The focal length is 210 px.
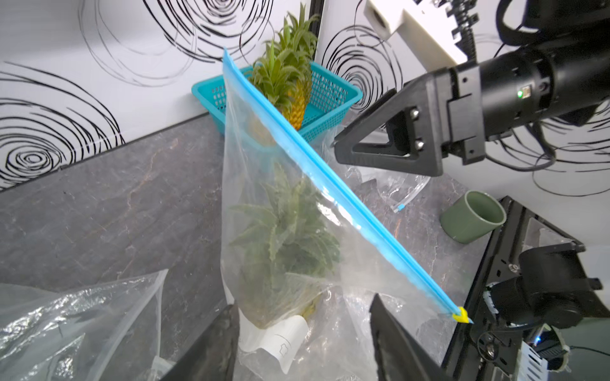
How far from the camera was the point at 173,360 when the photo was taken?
0.28 metres

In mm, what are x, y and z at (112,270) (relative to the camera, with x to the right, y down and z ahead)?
(-300, 115, 335)

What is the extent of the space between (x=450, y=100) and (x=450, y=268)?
395mm

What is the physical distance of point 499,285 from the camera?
1.226ft

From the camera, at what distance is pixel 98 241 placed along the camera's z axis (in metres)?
0.36

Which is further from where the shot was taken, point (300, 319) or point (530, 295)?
point (530, 295)

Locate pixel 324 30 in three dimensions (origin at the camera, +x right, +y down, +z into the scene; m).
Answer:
(0.071, -0.503, 0.707)

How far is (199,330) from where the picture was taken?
0.31 metres

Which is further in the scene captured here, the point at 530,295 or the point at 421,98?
the point at 530,295

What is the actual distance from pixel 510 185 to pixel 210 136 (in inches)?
30.72

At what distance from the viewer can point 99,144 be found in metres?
0.48

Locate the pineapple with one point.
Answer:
(284, 237)

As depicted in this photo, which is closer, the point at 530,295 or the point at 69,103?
the point at 530,295

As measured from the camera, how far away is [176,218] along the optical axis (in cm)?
40.0

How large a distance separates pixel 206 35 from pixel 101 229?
17.82 inches

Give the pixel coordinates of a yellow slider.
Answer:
[462, 317]

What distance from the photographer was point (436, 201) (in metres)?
0.52

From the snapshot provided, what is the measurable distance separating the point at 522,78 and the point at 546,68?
0.02m

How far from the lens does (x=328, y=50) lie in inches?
28.68
